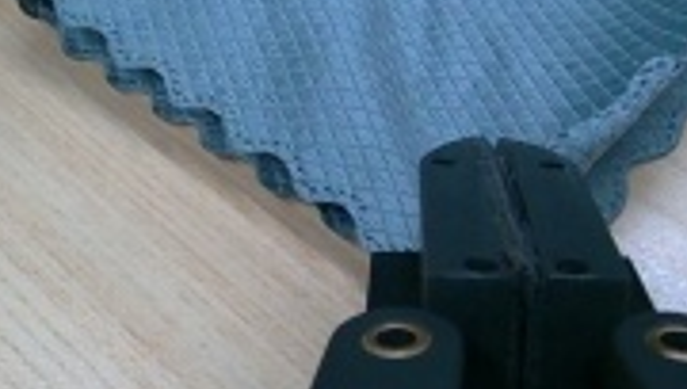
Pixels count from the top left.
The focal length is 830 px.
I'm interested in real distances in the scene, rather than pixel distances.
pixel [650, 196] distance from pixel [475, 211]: 45 mm.
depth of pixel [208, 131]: 132 mm.
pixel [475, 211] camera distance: 89 mm.
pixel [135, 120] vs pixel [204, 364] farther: Pixel [135, 120].
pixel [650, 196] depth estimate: 121 mm.
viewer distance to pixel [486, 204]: 91 mm.
